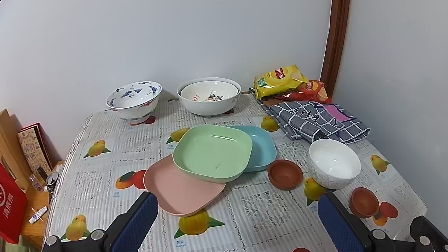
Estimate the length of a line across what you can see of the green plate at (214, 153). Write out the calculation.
Actual size ≈ 14.4 cm
Edge pixels: (176, 145), (248, 160)
Size in the image = sqrt((248 - 176)^2 + (160 - 145)^2) = 74 px
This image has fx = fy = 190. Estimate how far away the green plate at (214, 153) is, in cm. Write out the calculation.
Distance = focal length * actual size / size in the image = 190 * 14.4 / 74 = 37.0 cm
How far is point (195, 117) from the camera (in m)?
0.549
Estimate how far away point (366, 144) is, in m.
0.496
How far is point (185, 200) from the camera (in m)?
0.326
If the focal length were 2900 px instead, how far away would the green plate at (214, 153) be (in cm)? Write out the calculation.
Distance = focal length * actual size / size in the image = 2900 * 14.4 / 74 = 564.3 cm
